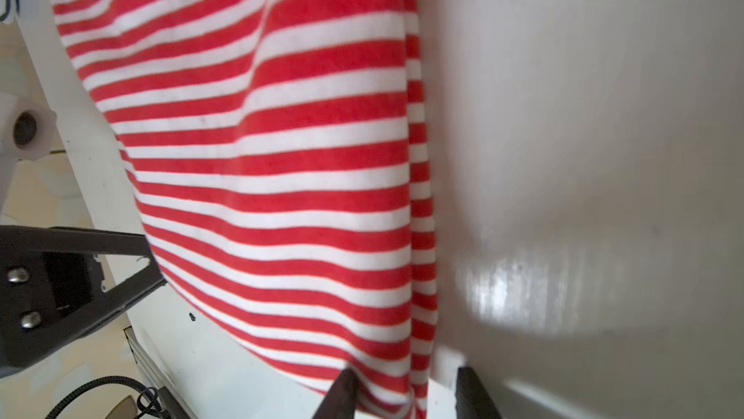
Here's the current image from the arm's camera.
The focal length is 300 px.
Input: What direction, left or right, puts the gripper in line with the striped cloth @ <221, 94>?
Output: I'd say left.
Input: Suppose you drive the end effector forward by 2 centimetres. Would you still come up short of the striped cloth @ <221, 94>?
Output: Yes.
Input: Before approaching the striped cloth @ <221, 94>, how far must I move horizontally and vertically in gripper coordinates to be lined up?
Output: Shift 5.5 centimetres to the left and 7.6 centimetres up.
